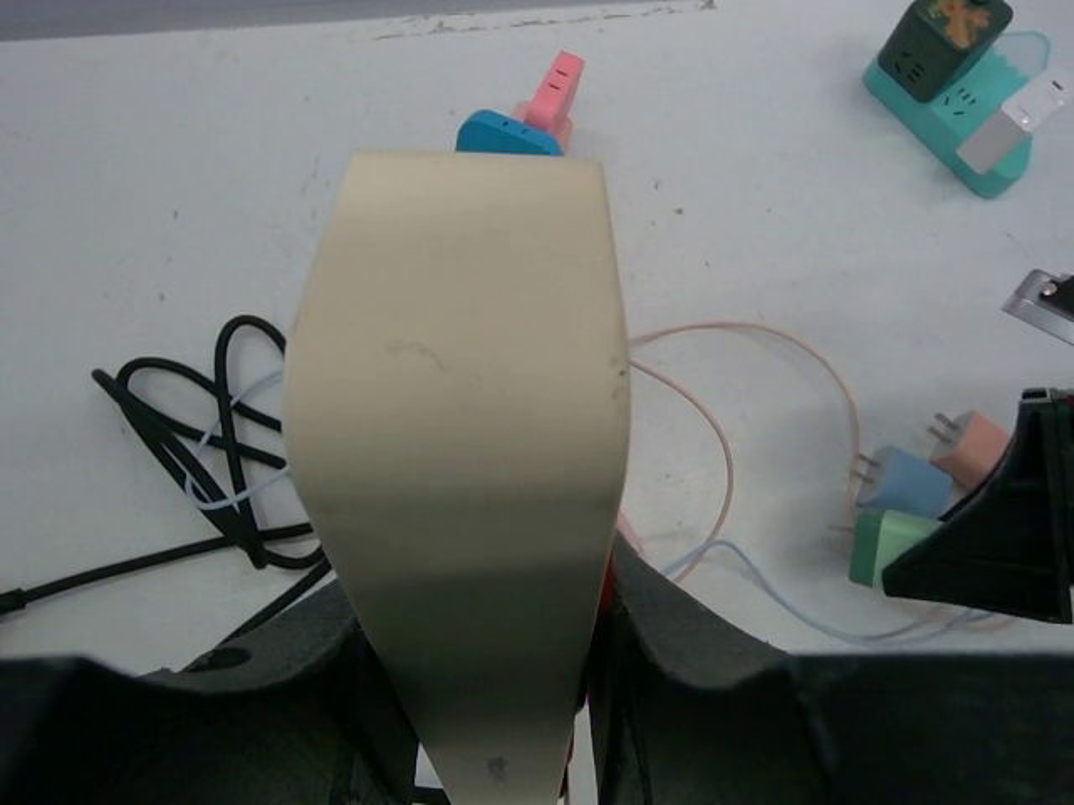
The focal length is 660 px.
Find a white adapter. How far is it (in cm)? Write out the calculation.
Position in the image: (1027, 109)
Edge pixels: (1003, 102), (1031, 134)
Size in the image = √((1031 - 1003)² + (134 - 102)²) = 43 px
Actual size ≈ 2.9 cm
Distance = focal length × actual size / size in the image = 660 × 2.9 / 43 = 44.5 cm
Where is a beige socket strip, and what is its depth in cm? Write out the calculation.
Position in the image: (457, 373)
Edge pixels: (294, 478), (623, 478)
Size in the image = 623 - 294 = 329 px
Actual size ≈ 3.1 cm
Distance = focal length × actual size / size in the image = 660 × 3.1 / 329 = 6.2 cm
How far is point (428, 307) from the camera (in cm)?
6.4
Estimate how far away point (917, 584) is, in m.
0.33
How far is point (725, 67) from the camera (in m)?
0.54
